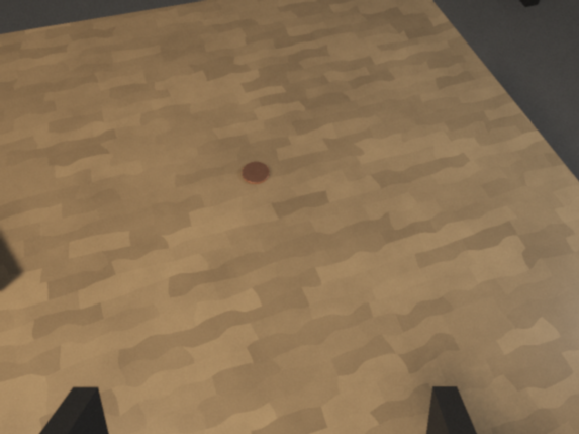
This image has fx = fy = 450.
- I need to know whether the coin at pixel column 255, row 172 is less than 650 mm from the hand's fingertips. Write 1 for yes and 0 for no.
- 1
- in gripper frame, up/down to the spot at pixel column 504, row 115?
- Up 22 mm
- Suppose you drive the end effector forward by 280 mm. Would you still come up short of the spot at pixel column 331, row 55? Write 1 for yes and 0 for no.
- 1
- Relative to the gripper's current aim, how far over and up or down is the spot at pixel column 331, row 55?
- Right 26 mm / up 71 mm
